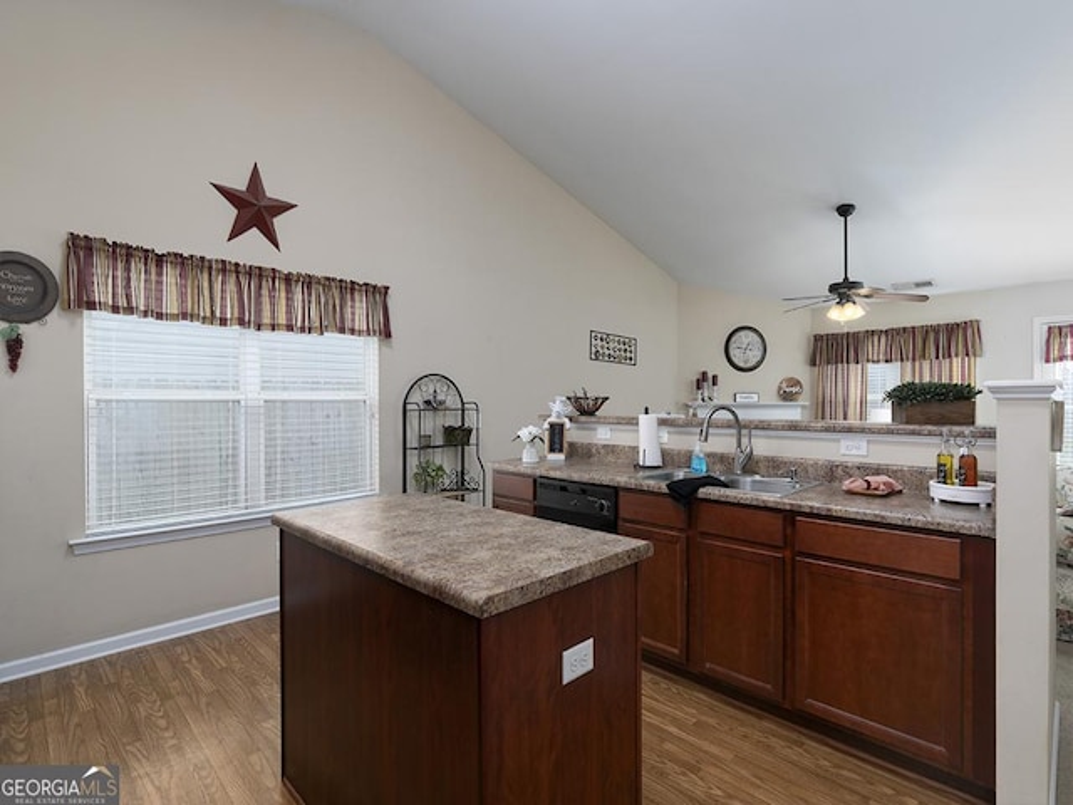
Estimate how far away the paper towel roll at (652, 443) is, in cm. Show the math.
Endpoints: (650, 413), (650, 468)
Real span ≈ 30.3 cm
Span in the image = 468 - 413 = 55 px
Focal length ≈ 570 px
Distance from the camera = focal length · real span / span in the image = 570 · 30.3 / 55 = 314.0 cm
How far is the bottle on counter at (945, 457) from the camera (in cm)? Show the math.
Endpoints: (946, 430), (944, 484)
Real span ≈ 20.4 cm
Span in the image = √((946 - 944)² + (484 - 430)²) = 54 px
Distance from the camera = focal length · real span / span in the image = 570 · 20.4 / 54 = 215.3 cm
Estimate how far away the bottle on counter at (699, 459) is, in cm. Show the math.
Endpoints: (697, 440), (700, 475)
Real span ≈ 18.3 cm
Span in the image = √((700 - 697)² + (475 - 440)²) = 35 px
Distance from the camera = focal length · real span / span in the image = 570 · 18.3 / 35 = 298.0 cm
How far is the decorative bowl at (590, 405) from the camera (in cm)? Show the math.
Endpoints: (566, 397), (608, 401)
Real span ≈ 27.7 cm
Span in the image = √((608 - 566)² + (401 - 397)²) = 42 px
Distance from the camera = focal length · real span / span in the image = 570 · 27.7 / 42 = 375.9 cm
